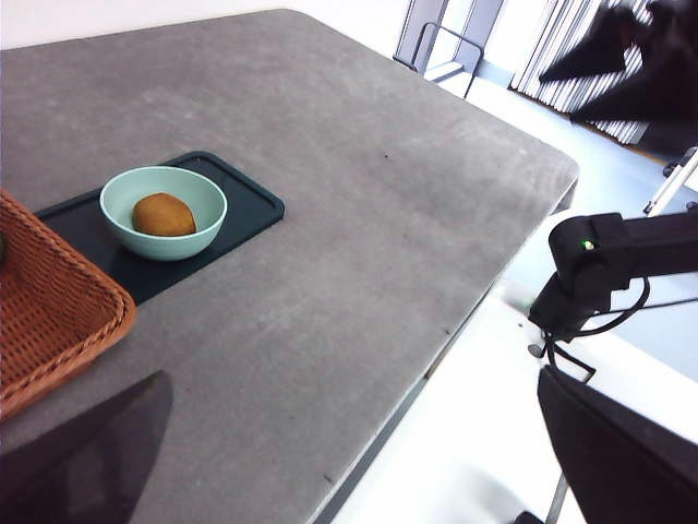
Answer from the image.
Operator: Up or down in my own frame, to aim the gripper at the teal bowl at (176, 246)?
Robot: down
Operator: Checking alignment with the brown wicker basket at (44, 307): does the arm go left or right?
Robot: left
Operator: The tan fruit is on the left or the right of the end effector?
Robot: left
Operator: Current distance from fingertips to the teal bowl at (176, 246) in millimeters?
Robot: 425
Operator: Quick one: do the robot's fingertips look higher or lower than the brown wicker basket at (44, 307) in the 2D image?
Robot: lower
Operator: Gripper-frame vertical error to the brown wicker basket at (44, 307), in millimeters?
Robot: down by 121
